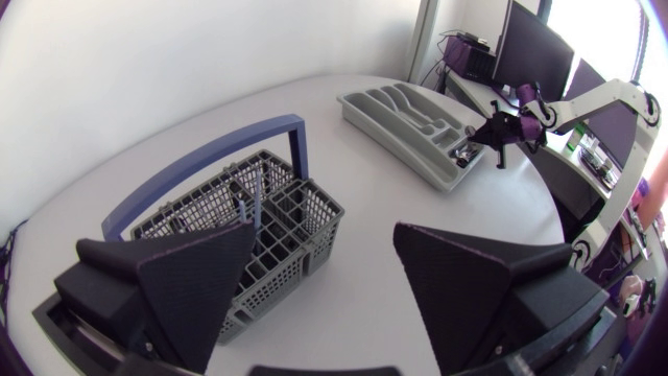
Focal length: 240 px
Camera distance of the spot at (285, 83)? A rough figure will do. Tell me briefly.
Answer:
Approximately 777 millimeters.
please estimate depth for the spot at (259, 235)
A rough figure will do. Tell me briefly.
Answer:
Depth: 231 millimeters.
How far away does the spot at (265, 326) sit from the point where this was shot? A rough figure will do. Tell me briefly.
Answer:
I'd estimate 256 millimeters.
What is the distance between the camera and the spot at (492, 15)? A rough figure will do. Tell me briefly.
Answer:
1290 millimeters.
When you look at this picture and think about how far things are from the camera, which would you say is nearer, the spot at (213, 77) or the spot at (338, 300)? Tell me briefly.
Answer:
That would be the spot at (338, 300).
